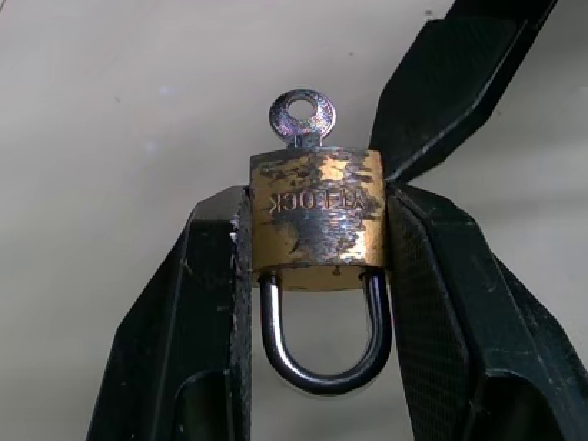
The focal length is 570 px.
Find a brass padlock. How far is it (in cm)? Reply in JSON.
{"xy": [318, 216], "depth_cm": 9.1}
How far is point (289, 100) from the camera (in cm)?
10.9
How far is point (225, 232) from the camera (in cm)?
7.8
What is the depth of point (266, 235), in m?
0.093
